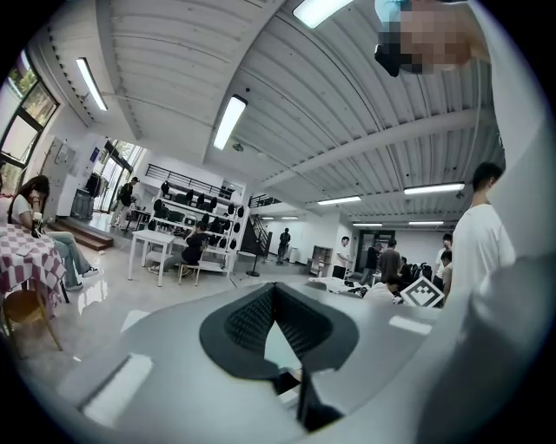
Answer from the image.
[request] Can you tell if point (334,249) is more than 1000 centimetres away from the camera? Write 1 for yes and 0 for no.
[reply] 0
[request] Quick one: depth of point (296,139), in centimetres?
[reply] ~206.1 centimetres
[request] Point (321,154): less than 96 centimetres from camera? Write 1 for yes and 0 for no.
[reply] 0
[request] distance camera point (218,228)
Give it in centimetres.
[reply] ~290.6 centimetres
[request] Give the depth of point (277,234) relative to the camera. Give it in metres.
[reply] ~6.763 metres
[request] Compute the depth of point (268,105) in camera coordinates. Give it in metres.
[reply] ~1.485 metres
